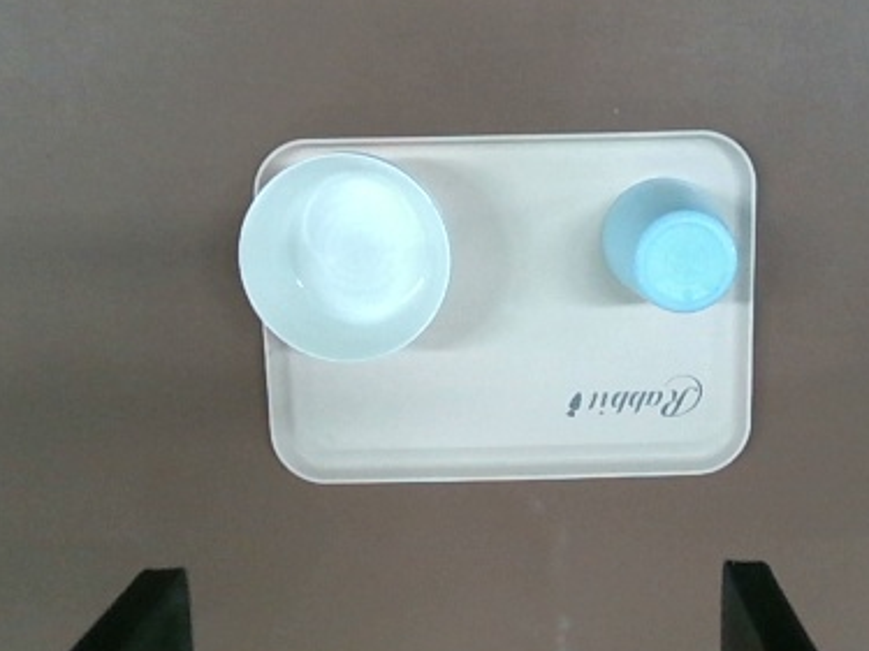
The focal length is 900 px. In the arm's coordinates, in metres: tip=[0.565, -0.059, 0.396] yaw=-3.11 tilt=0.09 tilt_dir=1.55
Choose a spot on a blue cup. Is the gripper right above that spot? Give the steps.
Blue cup: pixel (687, 260)
Spot straight below the gripper: (503, 229)
Gap right in the image ≈ 0.095 m
Gap up in the image ≈ 0.000 m
Image right, in the arm's axes = (cos(yaw), sin(yaw)) = (cos(-3.11), sin(-3.11)) = (-1.000, -0.032)
Image up, in the arm's axes = (-sin(yaw), cos(yaw)) = (0.032, -1.000)
Move = gap right * image right + gap up * image up = 0.095 * (-1.000, -0.032) + 0.000 * (0.032, -1.000) = (-0.095, -0.003) m
Target = tip + move = (0.565, -0.059) + (-0.095, -0.003) = (0.470, -0.062) m
Length of the move = sqrt((-0.095)^2 + (-0.003)^2) = 0.095 m
Lined up (within 0.02 m)? 0.095 >= 0.02, so no
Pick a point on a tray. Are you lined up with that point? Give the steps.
Tray: pixel (487, 406)
Spot straight below the gripper: (503, 229)
Gap right in the image ≈ -0.013 m
Gap up in the image ≈ -0.115 m
Image right, in the arm's axes = (cos(yaw), sin(yaw)) = (cos(-3.11), sin(-3.11)) = (-1.000, -0.032)
Image up, in the arm's axes = (-sin(yaw), cos(yaw)) = (0.032, -1.000)
Move = gap right * image right + gap up * image up = -0.013 * (-1.000, -0.032) + (-0.115) * (0.032, -1.000) = (0.009, 0.115) m
Target = tip + move = (0.565, -0.059) + (0.009, 0.115) = (0.574, 0.056) m
Length of the move = sqrt(0.009^2 + 0.115^2) = 0.115 m
Lined up (within 0.02 m)? 0.115 >= 0.02, so no
